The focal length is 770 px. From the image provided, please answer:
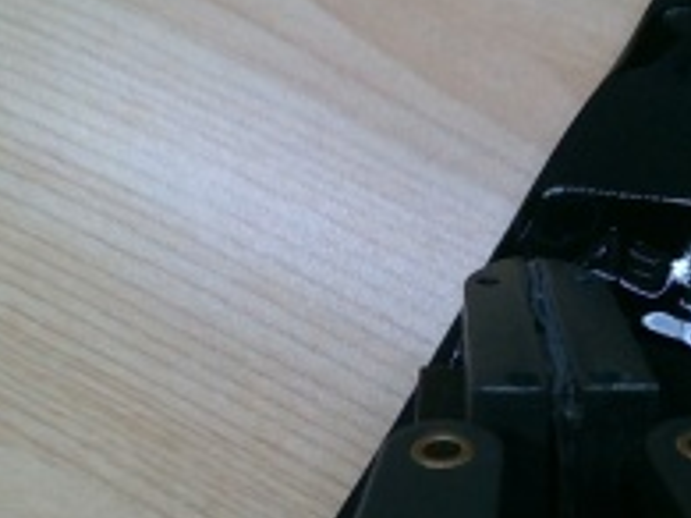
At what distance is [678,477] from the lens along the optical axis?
2.45 inches

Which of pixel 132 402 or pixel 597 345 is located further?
pixel 132 402

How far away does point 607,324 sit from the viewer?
0.266 feet

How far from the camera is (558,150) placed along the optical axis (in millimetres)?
123

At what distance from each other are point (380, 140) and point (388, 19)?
0.027 m

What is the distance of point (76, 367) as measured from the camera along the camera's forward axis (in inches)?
4.96

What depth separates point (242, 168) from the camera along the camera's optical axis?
0.138 meters

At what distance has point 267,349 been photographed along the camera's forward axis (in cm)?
12.3

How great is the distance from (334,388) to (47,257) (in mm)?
53

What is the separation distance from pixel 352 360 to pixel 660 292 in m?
0.047

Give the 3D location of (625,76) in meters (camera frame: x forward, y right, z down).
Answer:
(0.122, 0.046, -0.030)

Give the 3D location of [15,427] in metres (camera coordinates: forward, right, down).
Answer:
(0.123, -0.049, 0.025)

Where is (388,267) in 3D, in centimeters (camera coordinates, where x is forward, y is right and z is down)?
(12.6, 0.7, 0.1)

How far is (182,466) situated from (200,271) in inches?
1.23

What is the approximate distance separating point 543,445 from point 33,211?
0.100 m

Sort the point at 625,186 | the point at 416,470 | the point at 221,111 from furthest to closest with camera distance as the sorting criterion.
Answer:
1. the point at 221,111
2. the point at 625,186
3. the point at 416,470

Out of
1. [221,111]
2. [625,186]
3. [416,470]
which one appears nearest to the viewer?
[416,470]

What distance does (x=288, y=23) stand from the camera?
0.150 meters

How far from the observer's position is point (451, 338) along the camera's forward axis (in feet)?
0.393

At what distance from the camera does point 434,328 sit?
0.394 feet

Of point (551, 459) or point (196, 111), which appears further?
point (196, 111)

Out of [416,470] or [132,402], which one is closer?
[416,470]
